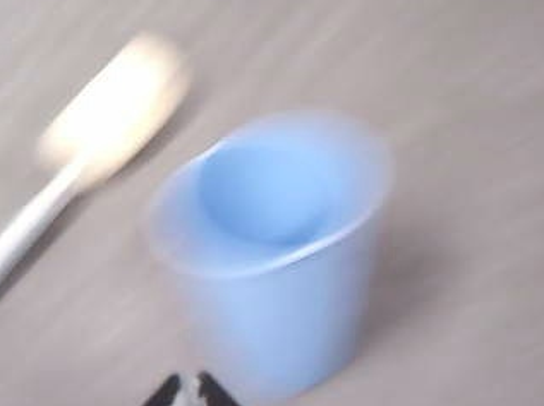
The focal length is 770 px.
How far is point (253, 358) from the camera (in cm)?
35.1
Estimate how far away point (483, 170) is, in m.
0.453
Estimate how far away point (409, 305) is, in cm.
39.6
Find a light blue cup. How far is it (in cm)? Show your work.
Position in the image: (263, 225)
Edges: (237, 130), (347, 363)
Span in the image = sqrt((347 - 237)**2 + (363 - 130)**2) = 258 px
Physical span ~ 12.6 cm
Depth = focal length * physical span / span in the image = 770 * 12.6 / 258 = 37.6 cm
